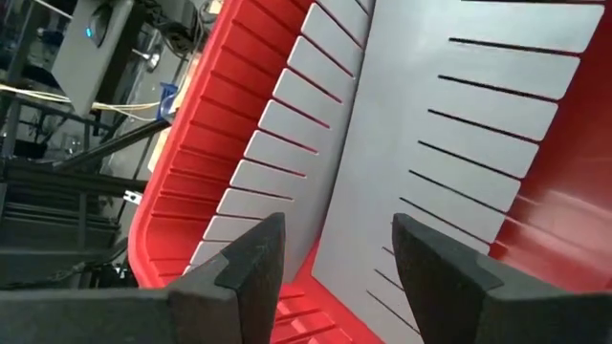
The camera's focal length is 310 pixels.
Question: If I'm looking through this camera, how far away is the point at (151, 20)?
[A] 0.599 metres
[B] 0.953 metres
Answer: A

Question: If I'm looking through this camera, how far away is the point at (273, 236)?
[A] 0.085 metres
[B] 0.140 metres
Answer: A

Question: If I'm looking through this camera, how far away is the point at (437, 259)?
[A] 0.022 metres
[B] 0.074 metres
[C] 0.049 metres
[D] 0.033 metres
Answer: B

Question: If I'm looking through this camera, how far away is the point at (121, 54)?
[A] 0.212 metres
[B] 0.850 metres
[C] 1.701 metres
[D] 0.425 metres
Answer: B

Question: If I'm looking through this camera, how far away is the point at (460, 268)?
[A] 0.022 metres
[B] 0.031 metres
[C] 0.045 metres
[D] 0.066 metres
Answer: D

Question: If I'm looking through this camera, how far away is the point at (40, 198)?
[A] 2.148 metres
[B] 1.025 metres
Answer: A

